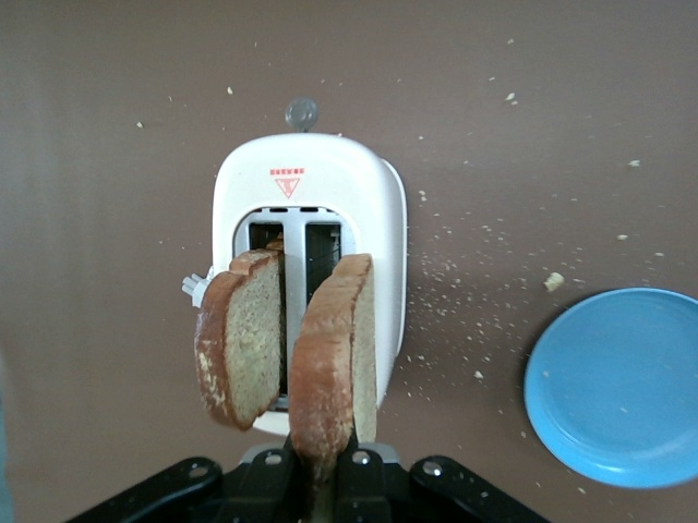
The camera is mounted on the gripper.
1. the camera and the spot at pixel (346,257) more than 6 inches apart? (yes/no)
Yes
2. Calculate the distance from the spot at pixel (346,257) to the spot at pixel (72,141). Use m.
0.452 meters
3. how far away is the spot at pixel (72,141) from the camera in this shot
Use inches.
19.4 inches
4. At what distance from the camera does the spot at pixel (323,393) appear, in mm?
122 millimeters
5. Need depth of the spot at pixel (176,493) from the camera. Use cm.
10.1 centimeters
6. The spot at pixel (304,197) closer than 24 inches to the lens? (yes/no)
Yes
